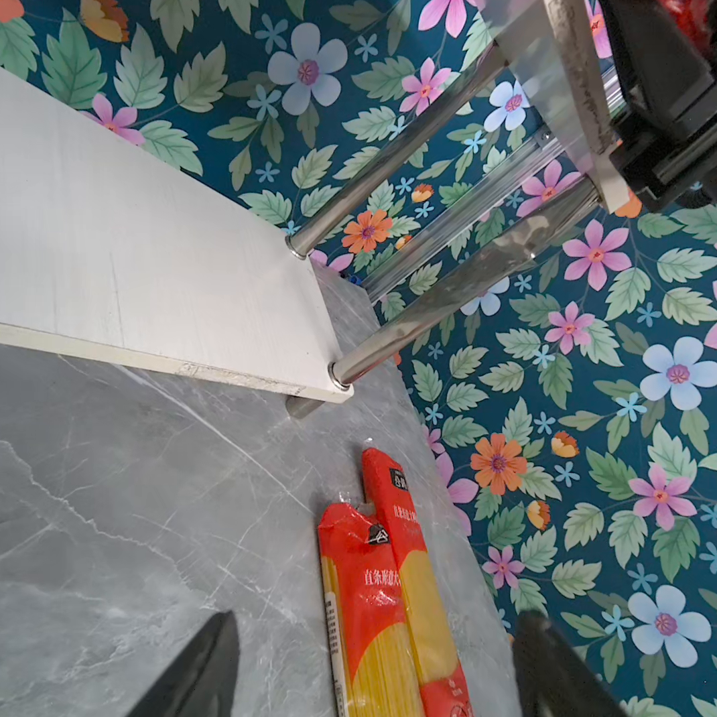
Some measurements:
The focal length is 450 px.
Query: is the long red spaghetti pack seen at <445, 695> sitting to the left of the fingers?
Result: nope
Query: In reach or out of reach: with a 17 centimeters straight-line reach from the fingertips, is the long yellow pasta pack seen at <374, 669> within reach?
Result: nope
Query: Quick one: down or up in the image to get the gripper clear of the long red spaghetti pack seen at <445, 695>?
Result: up
